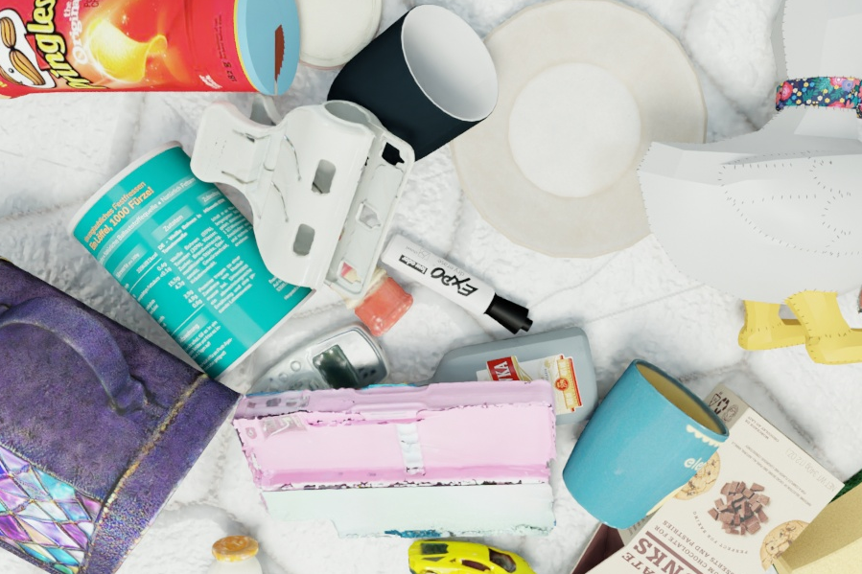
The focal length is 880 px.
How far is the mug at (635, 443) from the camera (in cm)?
65.3
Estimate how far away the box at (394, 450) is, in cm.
66.3
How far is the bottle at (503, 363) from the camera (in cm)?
67.4
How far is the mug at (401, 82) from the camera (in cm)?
61.3
